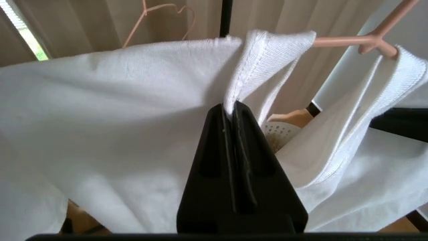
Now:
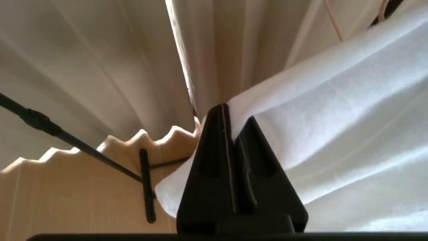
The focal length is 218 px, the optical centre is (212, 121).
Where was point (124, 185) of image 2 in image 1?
out of view
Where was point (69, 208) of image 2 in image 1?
out of view
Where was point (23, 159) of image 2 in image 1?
out of view
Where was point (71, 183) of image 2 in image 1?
out of view
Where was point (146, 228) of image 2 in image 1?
out of view
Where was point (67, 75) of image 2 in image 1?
out of view
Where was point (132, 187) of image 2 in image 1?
out of view
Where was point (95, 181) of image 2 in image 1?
out of view
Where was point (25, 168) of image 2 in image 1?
out of view
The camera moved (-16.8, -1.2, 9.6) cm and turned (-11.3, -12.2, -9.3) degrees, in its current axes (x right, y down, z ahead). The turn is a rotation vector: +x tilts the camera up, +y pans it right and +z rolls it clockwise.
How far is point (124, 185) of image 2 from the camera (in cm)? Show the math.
Match in image 1: out of view, so can't triangulate
Depth by eye: about 125.6 cm
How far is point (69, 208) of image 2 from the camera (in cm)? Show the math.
Match in image 1: out of view, so can't triangulate
Depth by eye: about 121.1 cm
